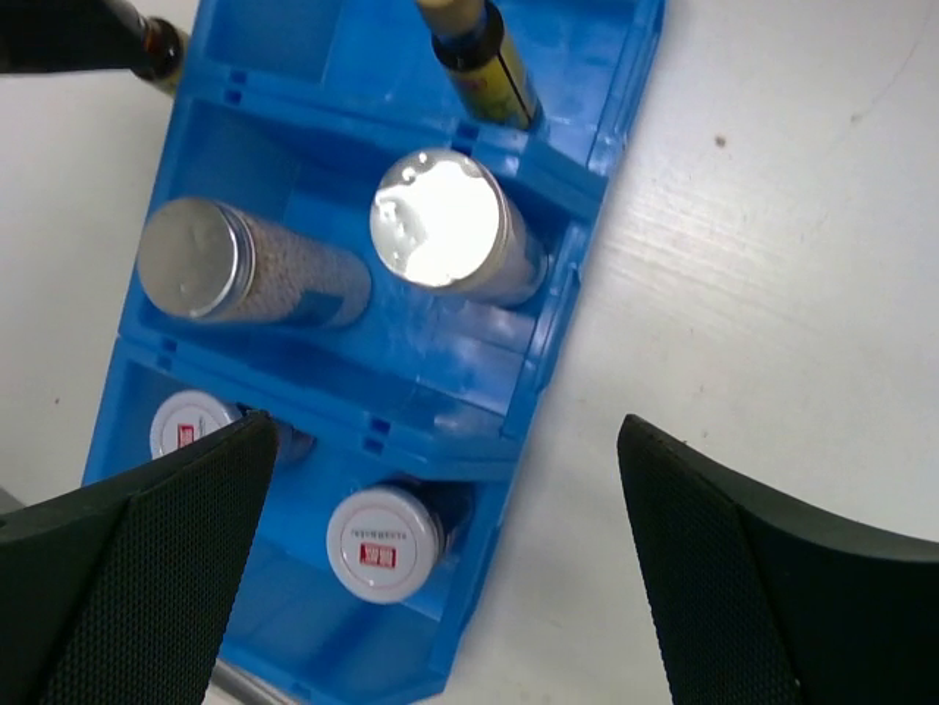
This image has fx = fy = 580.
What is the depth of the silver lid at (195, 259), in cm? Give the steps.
Actual span ≈ 5.6 cm
Endpoints: (195, 199), (195, 317)
Span in pixels = 317 - 199 = 118 px
Distance = focal length * actual span / span in pixels = 580 * 5.6 / 118 = 27.5 cm
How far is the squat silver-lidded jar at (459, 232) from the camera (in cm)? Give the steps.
Actual span ≈ 5.4 cm
Endpoints: (438, 293), (484, 167)
Span in pixels = sqrt((484 - 438)^2 + (293 - 167)^2) = 134 px
Distance = focal length * actual span / span in pixels = 580 * 5.4 / 134 = 23.4 cm
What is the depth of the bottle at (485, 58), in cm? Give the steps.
Actual span ≈ 3.6 cm
Endpoints: (449, 75), (513, 46)
Span in pixels = sqrt((513 - 449)^2 + (75 - 46)^2) = 70 px
Distance = focal length * actual span / span in pixels = 580 * 3.6 / 70 = 29.8 cm
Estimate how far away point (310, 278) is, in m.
0.325
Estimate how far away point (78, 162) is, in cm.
47.5
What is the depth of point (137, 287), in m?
0.327
